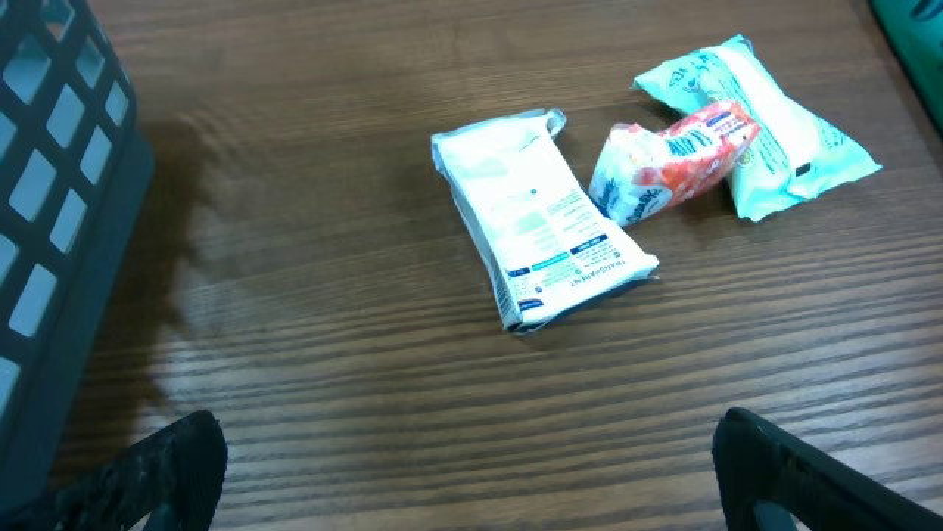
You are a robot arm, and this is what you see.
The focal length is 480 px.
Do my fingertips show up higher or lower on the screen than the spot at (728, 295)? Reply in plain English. In the 2D image, the fingertips appear lower than the spot at (728, 295).
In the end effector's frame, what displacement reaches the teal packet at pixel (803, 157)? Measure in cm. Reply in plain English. For the tool tip to get to the teal packet at pixel (803, 157), move it 17.1 cm to the right, 1.5 cm up and 17.4 cm forward.
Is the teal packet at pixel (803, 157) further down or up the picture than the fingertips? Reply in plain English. The teal packet at pixel (803, 157) is further up in the picture.
